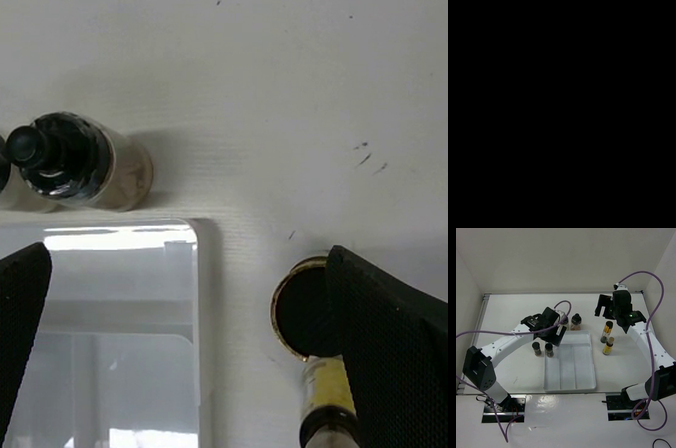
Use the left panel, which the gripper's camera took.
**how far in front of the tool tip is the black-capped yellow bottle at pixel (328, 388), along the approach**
approx. 0.014 meters

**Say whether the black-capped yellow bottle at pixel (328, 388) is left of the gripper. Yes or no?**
no

